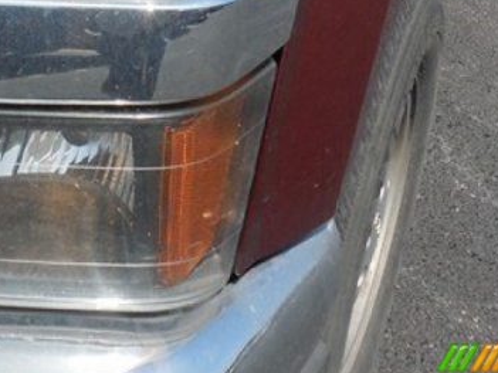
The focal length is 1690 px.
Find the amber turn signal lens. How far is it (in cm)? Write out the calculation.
Pixel: (197, 187)
Opposite edges: (173, 284), (222, 101)
Size in pixels = sqrt((222 - 173)**2 + (284 - 101)**2) = 189 px
True size ~ 12.3 cm
Distance = focal length * true size / size in pixels = 1690 * 12.3 / 189 = 110.0 cm
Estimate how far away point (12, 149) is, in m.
1.100
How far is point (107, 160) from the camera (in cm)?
108.8
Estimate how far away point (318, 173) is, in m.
1.191
